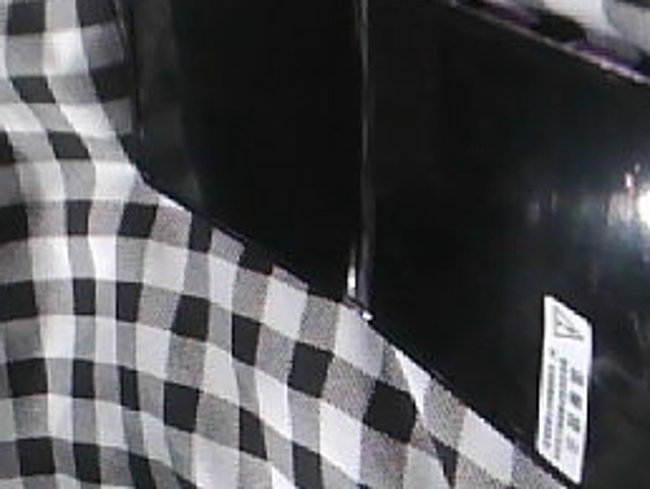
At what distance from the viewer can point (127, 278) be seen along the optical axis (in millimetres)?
316

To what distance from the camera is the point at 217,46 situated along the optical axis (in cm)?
26.6

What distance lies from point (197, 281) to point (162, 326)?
1.5 centimetres

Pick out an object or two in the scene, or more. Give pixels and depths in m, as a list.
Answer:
- sticker [565,371]: 0.212 m

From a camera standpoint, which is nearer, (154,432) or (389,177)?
(389,177)

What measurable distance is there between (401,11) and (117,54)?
10.3cm

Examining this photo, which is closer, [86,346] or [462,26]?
[462,26]

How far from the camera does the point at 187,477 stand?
294 millimetres

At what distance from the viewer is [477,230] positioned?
0.719 feet

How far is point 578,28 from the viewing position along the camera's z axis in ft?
0.621

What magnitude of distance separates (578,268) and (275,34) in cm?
8.3

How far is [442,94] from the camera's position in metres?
0.215

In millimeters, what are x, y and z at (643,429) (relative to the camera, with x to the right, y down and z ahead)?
(50, 29, 201)

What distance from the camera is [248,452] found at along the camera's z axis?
0.928ft

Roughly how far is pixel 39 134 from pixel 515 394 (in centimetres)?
15.6

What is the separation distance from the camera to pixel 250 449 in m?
0.282

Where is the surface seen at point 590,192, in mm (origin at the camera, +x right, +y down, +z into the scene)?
(41, -8, 195)

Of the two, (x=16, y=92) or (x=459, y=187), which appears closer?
(x=459, y=187)
